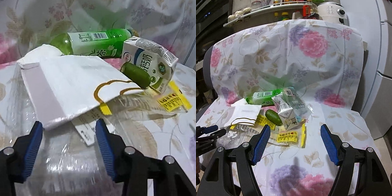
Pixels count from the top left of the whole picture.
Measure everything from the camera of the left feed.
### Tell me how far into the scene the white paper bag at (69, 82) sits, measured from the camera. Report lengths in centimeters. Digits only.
17.0

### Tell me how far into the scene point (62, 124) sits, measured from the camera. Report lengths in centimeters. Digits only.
15.9

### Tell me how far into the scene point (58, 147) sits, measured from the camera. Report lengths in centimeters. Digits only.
14.1

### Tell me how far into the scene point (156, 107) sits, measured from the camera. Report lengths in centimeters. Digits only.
22.8

